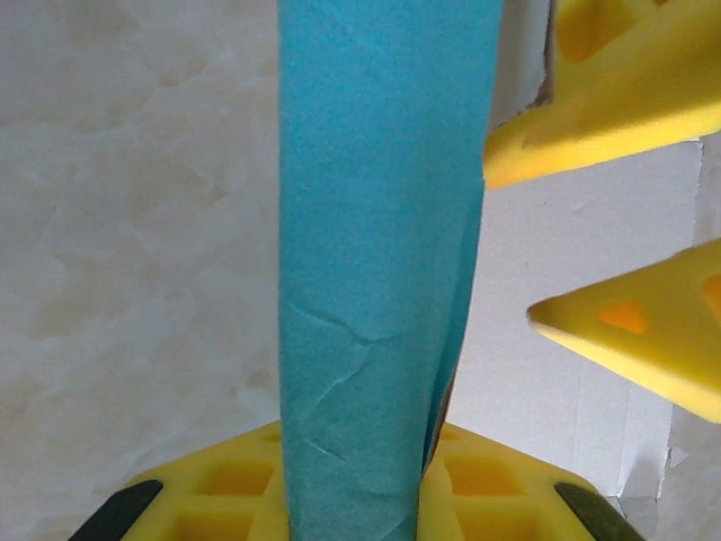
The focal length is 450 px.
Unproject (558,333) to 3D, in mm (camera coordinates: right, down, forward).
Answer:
(32, 9, 70)

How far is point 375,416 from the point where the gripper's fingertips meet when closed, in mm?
39

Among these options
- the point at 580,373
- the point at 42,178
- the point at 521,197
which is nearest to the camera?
the point at 42,178

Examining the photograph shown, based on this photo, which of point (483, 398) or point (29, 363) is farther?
point (483, 398)

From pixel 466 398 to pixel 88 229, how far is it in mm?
177

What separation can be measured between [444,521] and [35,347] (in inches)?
6.50

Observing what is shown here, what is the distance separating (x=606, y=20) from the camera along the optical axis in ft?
0.238

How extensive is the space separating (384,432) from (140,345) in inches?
5.54

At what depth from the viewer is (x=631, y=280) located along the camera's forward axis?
65 millimetres

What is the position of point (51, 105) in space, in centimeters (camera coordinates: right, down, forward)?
(-10.6, -5.9, 15.4)

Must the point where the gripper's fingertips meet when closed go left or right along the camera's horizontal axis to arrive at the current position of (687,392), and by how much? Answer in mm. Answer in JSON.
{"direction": "right", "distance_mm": 46}

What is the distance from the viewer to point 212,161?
171 millimetres

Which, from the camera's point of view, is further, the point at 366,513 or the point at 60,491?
the point at 60,491

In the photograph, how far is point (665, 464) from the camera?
0.254m

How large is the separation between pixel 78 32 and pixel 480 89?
163mm

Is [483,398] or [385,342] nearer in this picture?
[385,342]

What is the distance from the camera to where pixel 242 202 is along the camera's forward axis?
0.175 meters

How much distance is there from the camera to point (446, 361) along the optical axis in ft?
0.197

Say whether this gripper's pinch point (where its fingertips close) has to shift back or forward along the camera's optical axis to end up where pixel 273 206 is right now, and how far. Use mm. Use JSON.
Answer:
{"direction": "forward", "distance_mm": 85}

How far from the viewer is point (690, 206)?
0.241 metres

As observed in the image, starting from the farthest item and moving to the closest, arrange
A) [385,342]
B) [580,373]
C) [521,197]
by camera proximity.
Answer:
[580,373] > [521,197] > [385,342]

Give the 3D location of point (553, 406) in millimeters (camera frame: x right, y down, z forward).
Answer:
(104, 68, 228)

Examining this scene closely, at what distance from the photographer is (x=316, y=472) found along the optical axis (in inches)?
2.28

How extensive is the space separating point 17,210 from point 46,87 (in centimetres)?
4.4

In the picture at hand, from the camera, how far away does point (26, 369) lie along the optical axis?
160 mm

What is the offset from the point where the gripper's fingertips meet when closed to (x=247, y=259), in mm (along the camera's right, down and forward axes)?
(-43, -40, 84)

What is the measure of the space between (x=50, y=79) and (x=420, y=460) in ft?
0.573
